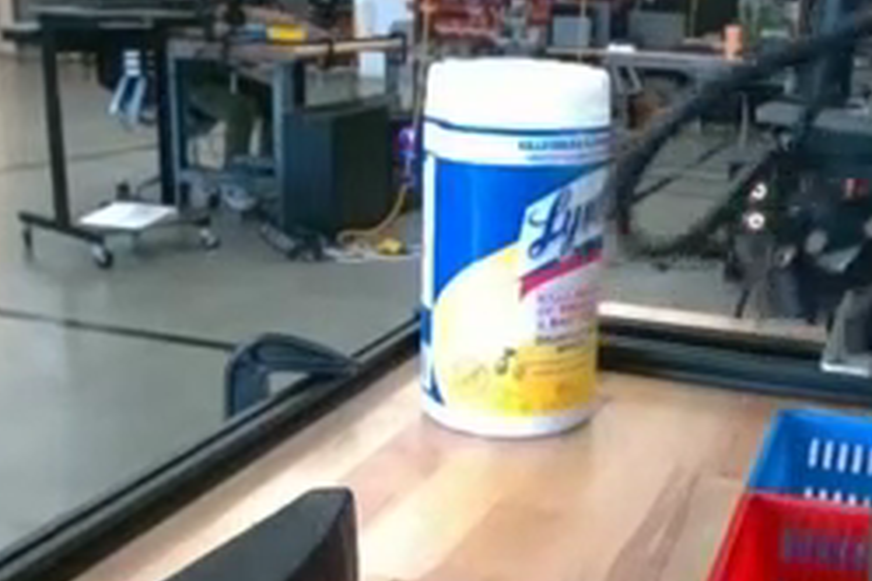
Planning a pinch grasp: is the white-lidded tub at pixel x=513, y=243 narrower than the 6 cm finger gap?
No
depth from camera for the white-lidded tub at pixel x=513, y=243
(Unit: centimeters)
59.8 cm
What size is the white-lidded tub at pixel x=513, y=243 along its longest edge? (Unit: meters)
0.205 m
